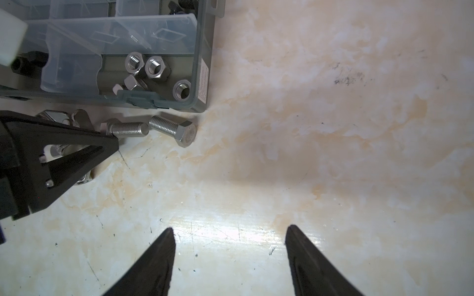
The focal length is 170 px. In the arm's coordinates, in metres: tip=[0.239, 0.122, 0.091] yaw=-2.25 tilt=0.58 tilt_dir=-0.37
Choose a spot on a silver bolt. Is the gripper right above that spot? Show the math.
Silver bolt: at (181, 132)
Where the gripper would land: (248, 202)
Gap right in the picture ~ -0.064 m
Gap up in the picture ~ 0.069 m
Picture right, in the arm's axes = (cos(yaw), sin(yaw)) = (cos(-2.25), sin(-2.25)) = (-0.628, -0.778)
Picture up, in the arm's axes = (-sin(yaw), cos(yaw)) = (0.778, -0.628)
Move = gap right * picture right + gap up * picture up = -0.064 * (-0.628, -0.778) + 0.069 * (0.778, -0.628) = (0.094, 0.006) m
Goal = tip + move = (0.239, 0.122) + (0.094, 0.006) = (0.333, 0.128) m
Distance to move = sqrt(0.094**2 + 0.006**2) = 0.094 m
Lined up (within 0.02 m)? 0.094 >= 0.02, so no
